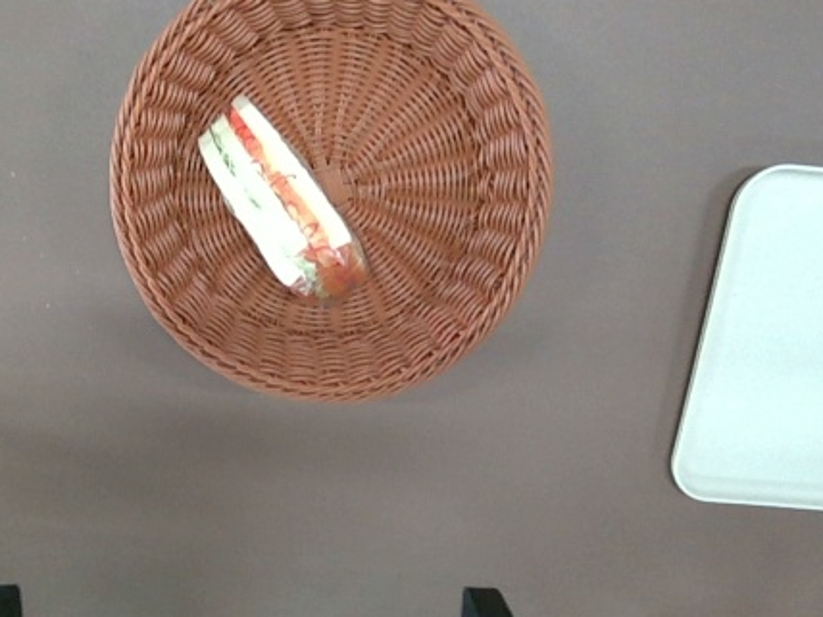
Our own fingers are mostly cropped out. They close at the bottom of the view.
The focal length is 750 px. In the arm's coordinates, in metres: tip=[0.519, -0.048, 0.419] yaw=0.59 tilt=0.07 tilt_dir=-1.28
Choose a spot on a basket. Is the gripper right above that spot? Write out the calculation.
Basket: pixel (385, 75)
Where the gripper would land: (295, 301)
Offset right in the picture ~ 0.065 m
Offset up in the picture ~ 0.159 m
Picture right, in the arm's axes = (cos(yaw), sin(yaw)) = (cos(0.59), sin(0.59)) = (0.831, 0.556)
Picture up, in the arm's axes = (-sin(yaw), cos(yaw)) = (-0.556, 0.831)
Move = offset right * picture right + offset up * picture up = 0.065 * (0.831, 0.556) + 0.159 * (-0.556, 0.831) = (-0.034, 0.168) m
Goal = tip + move = (0.519, -0.048) + (-0.034, 0.168) = (0.485, 0.120) m
Length of the move = sqrt((-0.034)**2 + 0.168**2) = 0.171 m
Lined up (within 0.02 m)? 0.171 >= 0.02, so no
